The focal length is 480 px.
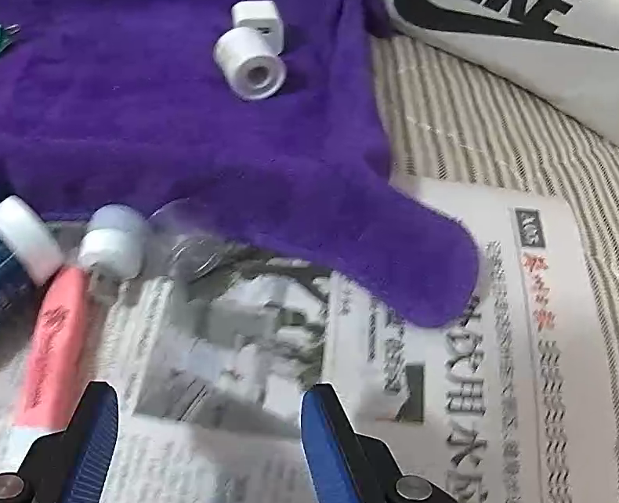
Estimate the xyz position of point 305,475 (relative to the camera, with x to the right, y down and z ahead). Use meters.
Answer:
(0.001, 0.069, 0.138)

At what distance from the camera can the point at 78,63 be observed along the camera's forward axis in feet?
0.861

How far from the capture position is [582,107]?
0.262 metres

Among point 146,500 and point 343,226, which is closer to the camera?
point 146,500

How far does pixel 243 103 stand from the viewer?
241 mm

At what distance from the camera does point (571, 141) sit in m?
0.263

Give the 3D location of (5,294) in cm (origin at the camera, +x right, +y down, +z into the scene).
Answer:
(-10.5, 1.4, 14.3)

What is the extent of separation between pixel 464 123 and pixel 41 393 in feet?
0.800

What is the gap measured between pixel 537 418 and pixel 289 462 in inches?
3.59

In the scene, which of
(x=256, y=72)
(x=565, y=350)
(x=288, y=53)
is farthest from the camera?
(x=288, y=53)

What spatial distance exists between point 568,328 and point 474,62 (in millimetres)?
193

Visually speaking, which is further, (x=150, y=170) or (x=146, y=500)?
(x=150, y=170)

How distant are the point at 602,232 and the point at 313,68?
0.182m

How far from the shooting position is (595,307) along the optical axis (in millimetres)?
184

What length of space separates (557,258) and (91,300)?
0.195m

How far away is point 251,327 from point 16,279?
8.7 centimetres

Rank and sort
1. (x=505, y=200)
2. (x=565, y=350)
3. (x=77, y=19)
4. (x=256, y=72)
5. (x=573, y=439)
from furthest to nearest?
1. (x=77, y=19)
2. (x=256, y=72)
3. (x=505, y=200)
4. (x=565, y=350)
5. (x=573, y=439)

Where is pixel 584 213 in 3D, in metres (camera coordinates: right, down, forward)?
(0.146, -0.021, 0.224)

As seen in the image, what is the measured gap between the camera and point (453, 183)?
0.221 m

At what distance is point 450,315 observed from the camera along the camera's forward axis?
16.7 cm

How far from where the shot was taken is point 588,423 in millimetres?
153

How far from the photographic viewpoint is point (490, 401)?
0.158 metres

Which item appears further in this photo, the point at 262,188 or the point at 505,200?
the point at 505,200
